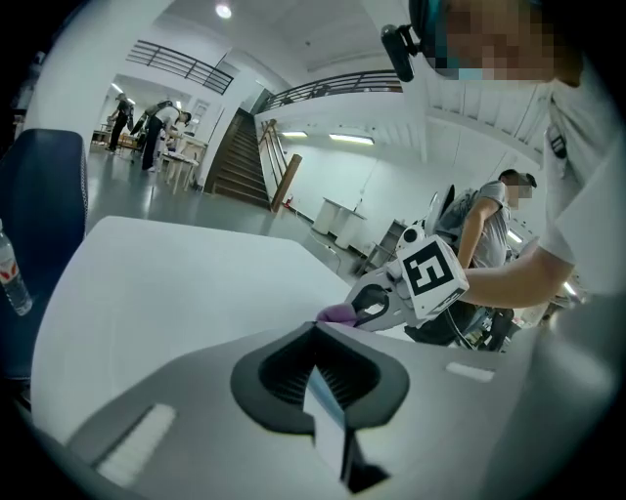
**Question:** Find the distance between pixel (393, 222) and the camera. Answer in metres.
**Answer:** 2.662 m or so.

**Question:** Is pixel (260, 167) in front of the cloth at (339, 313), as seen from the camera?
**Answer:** No.

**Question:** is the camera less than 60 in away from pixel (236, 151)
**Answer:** No.

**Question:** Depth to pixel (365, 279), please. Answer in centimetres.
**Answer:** About 24.1 cm from the camera.

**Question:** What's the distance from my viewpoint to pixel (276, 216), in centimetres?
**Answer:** It's 280.2 cm away.

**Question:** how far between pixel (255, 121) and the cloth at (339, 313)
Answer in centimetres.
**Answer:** Just about 695.8 cm.

